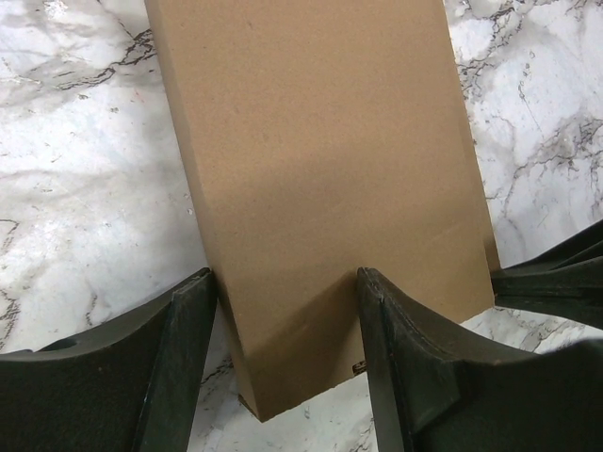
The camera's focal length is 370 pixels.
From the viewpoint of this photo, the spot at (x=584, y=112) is 29.6 cm away.
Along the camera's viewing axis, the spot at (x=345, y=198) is 14.9 cm out.
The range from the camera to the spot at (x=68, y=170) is 13.3 cm.
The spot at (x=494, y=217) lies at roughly 23.7 cm from the camera.
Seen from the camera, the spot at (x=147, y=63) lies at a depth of 14.8 cm.
